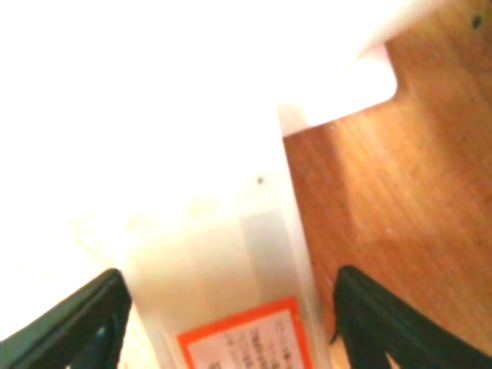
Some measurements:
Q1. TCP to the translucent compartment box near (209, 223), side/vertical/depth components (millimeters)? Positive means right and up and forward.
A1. [-6, 26, -6]

